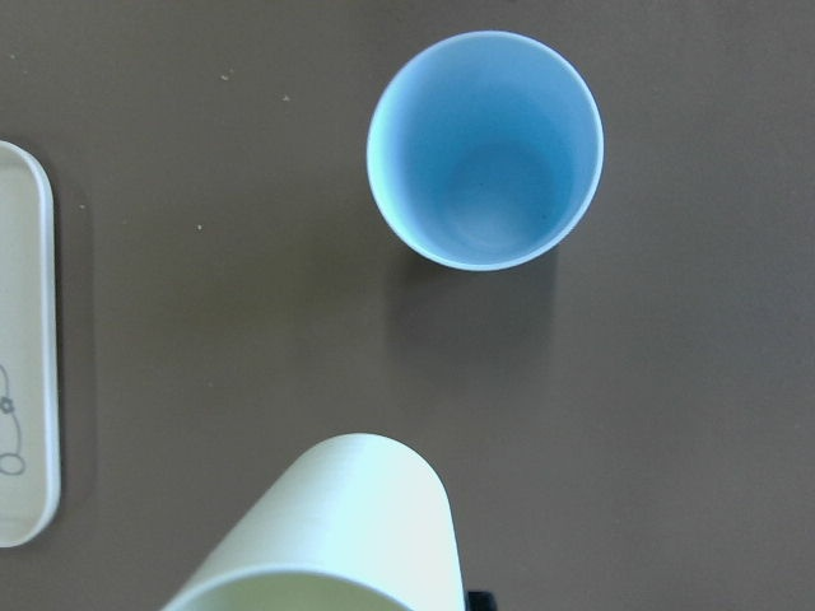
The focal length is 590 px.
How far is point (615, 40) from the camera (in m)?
0.258
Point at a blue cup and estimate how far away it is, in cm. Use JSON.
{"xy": [485, 136], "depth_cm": 26.4}
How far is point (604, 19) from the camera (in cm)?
25.9
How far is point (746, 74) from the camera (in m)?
0.247
